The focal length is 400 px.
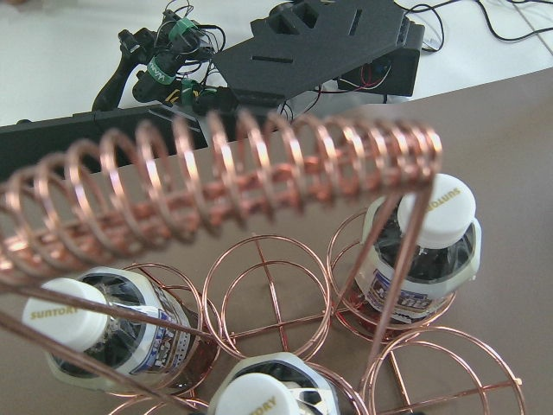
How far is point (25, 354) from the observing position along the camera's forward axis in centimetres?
38.0

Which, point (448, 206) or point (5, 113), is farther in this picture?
point (5, 113)

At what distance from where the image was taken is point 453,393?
335 millimetres

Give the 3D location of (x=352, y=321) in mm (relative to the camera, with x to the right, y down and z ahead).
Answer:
(68, 101, 365)

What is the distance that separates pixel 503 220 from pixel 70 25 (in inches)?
32.46

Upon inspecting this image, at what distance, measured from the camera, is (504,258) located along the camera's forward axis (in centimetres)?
38.2

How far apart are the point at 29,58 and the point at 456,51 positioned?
761mm

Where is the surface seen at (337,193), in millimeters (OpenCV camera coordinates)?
(10, -3, 69)

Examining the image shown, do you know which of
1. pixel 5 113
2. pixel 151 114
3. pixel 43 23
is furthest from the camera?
pixel 43 23

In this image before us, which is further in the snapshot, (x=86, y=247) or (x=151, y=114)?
(x=151, y=114)

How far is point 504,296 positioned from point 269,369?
0.907ft

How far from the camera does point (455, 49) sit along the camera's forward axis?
0.652 metres

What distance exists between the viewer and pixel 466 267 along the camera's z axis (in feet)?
0.663

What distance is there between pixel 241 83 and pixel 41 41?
52.8 cm

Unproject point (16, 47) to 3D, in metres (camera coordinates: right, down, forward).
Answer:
(-0.500, -0.311, 0.767)

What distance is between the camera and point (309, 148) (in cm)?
46.1

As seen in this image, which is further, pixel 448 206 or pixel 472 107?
pixel 472 107

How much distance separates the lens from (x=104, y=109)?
62.8 centimetres

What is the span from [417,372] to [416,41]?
38.5 cm

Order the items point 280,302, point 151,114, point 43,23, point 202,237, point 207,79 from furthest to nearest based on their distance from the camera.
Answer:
1. point 43,23
2. point 207,79
3. point 151,114
4. point 202,237
5. point 280,302

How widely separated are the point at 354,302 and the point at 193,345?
0.127 meters

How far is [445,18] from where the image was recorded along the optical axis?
0.687 m

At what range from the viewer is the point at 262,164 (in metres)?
0.070
